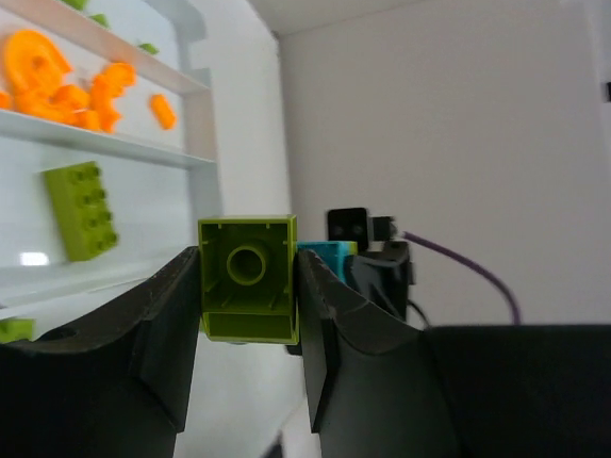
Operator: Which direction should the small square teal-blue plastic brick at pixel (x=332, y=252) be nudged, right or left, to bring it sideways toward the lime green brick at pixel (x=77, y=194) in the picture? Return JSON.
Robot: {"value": "left"}
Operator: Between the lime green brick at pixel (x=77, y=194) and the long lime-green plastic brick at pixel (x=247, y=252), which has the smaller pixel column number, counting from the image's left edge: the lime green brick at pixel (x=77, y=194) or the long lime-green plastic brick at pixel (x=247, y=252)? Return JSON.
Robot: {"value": "the lime green brick"}
